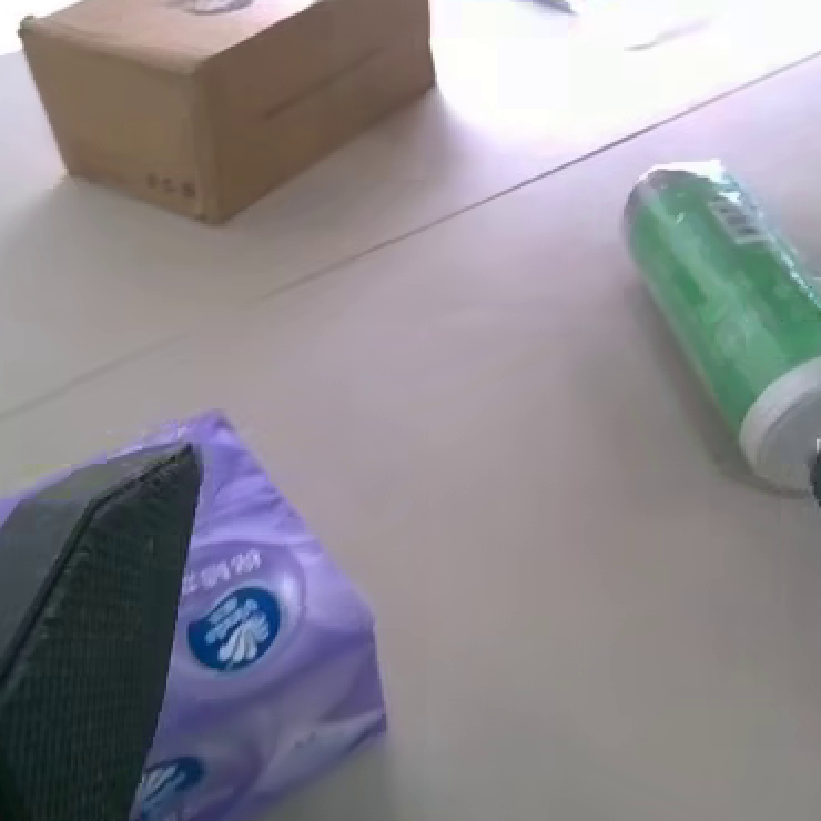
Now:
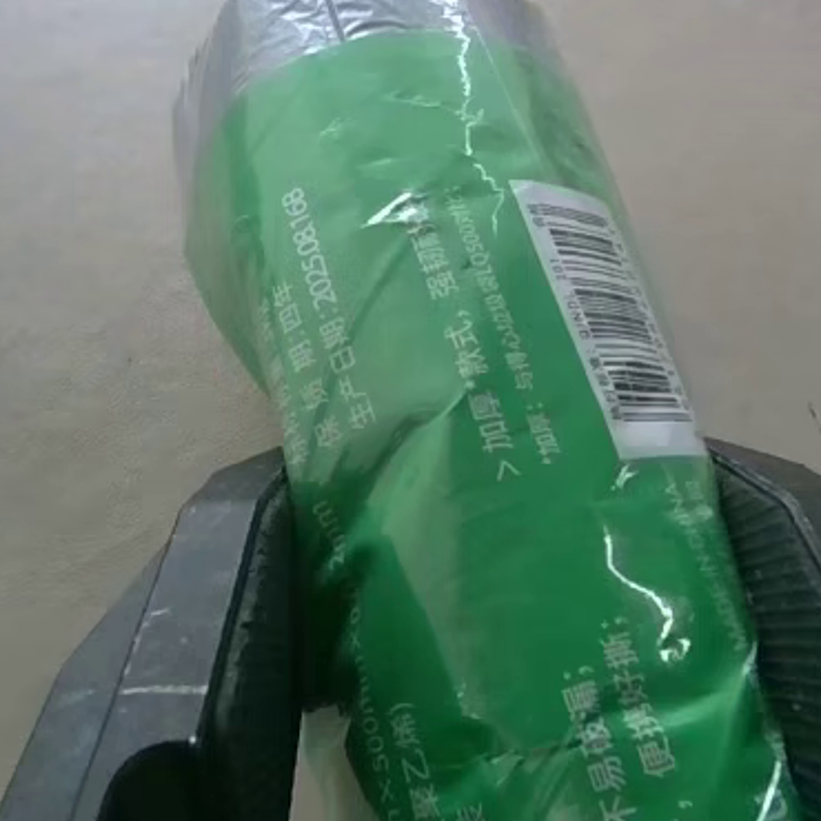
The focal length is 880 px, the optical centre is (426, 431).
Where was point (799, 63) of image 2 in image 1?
out of view
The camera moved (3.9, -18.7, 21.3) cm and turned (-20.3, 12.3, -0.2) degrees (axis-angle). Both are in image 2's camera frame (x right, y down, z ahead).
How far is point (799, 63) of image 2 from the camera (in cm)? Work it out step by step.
Match in image 1: out of view, so can't triangulate
Depth ~ 18.2 cm
